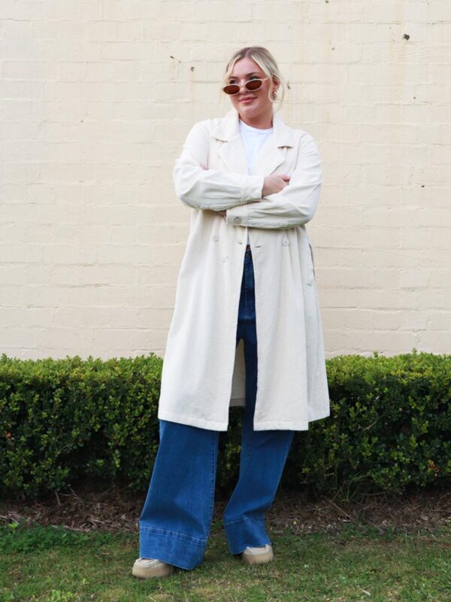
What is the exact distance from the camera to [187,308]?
3.43m

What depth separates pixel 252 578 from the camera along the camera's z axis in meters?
3.35

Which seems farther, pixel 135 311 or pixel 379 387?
pixel 135 311

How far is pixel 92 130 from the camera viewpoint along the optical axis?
4.85 meters

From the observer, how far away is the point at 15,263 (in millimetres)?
4863

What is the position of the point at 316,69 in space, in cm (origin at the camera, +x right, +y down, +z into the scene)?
(57, -145, 485)

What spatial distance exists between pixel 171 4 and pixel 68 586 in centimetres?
345

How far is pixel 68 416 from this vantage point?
402 centimetres

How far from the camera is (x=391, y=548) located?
3.76 m

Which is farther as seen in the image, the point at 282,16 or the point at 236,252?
the point at 282,16

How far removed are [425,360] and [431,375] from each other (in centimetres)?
26

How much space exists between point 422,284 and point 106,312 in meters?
2.00

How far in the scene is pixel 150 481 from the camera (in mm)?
3682

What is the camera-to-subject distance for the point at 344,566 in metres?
3.52

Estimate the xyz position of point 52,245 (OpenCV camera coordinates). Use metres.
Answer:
(-1.09, -0.35, 4.86)

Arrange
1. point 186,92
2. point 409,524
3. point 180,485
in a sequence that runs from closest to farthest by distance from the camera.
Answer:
point 180,485
point 409,524
point 186,92

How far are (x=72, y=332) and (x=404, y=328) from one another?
2.10m

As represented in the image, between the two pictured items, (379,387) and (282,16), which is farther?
(282,16)

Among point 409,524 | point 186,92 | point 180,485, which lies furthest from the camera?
point 186,92

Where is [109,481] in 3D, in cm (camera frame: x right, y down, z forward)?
(-64, 99, 425)

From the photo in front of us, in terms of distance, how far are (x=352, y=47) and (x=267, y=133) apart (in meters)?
1.55

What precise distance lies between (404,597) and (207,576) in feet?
2.72

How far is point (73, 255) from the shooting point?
486cm
